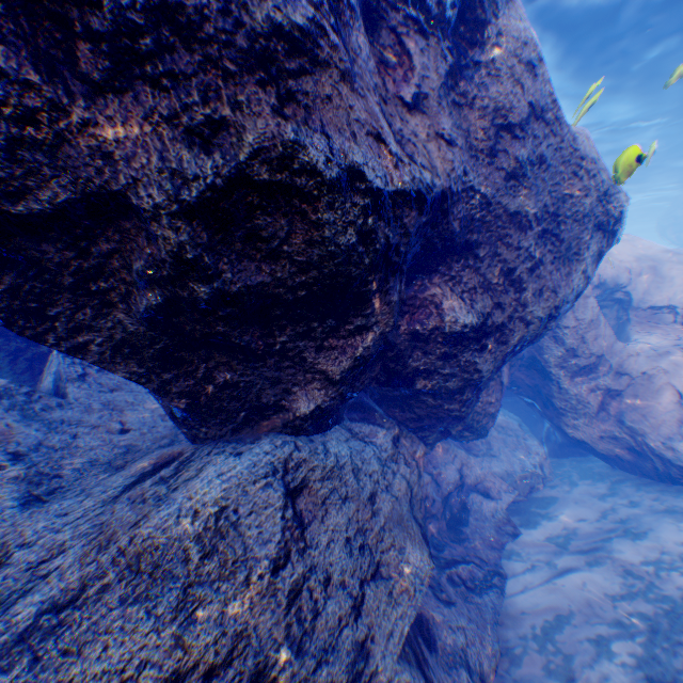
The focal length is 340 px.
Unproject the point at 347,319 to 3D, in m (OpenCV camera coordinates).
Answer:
(0.05, -0.20, 3.10)

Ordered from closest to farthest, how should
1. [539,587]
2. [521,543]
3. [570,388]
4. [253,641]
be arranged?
[253,641] < [539,587] < [521,543] < [570,388]

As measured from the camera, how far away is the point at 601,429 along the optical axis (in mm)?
7434

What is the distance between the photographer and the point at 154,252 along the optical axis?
6.73 feet

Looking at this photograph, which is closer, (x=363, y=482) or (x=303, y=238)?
(x=303, y=238)

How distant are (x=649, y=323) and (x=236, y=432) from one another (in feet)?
32.8

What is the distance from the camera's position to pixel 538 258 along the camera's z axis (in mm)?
4473

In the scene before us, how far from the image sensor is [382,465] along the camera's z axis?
174 inches

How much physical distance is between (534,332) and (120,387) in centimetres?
588

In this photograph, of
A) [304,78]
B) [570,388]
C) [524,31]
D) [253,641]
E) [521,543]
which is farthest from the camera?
[570,388]

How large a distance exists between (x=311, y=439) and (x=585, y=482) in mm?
7584

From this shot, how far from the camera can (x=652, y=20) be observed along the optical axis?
9.66 m

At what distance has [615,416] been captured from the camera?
7.34 meters

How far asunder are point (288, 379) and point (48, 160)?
86.6 inches

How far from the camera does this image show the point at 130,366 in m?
2.55

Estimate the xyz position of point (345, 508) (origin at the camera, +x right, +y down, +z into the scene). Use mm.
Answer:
(39, 1725, 3527)

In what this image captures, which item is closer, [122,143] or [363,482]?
[122,143]

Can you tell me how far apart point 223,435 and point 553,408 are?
752 cm

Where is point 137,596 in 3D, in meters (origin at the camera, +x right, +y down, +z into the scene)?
(-1.31, 1.63, 2.19)

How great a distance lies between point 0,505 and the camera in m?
2.63

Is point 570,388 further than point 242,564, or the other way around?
point 570,388

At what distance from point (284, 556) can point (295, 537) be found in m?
0.19

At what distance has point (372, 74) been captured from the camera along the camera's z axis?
274 centimetres
